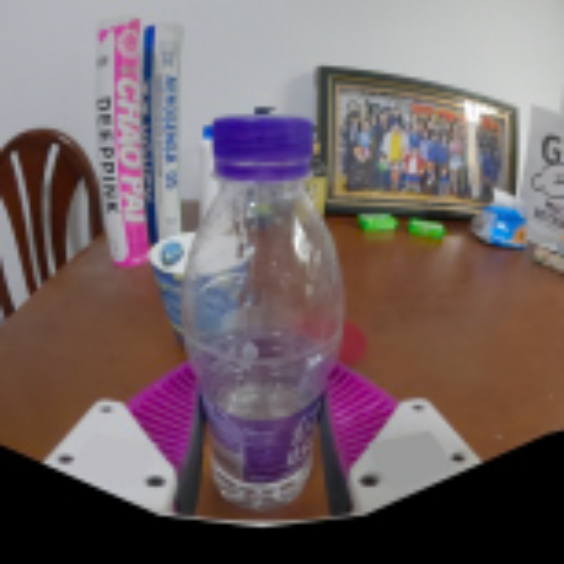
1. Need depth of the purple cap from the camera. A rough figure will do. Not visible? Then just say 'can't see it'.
8 cm.
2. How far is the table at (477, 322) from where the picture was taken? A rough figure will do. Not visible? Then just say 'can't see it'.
38 cm.
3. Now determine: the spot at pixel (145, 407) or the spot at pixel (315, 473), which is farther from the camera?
The spot at pixel (315, 473).
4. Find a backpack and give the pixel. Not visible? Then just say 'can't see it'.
can't see it
